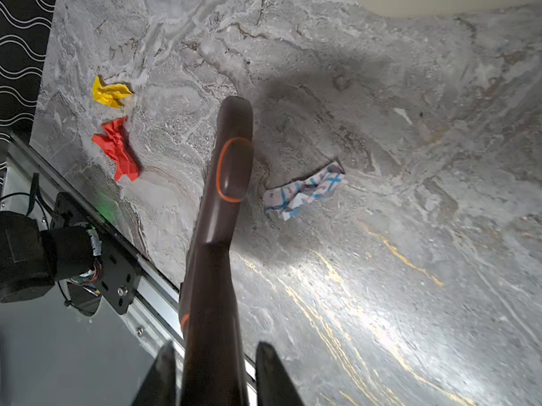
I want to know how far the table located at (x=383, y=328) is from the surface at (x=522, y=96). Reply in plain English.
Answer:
~0.169 m
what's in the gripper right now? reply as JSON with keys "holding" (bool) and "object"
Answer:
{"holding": true, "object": "long dark brown handle-like object with orange trim"}
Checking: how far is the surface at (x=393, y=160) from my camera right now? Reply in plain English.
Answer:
0.244 m from the camera.
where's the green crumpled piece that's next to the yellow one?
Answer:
it's red, not green; just below the yellow one
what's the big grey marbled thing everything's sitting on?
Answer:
a marble-look tabletop
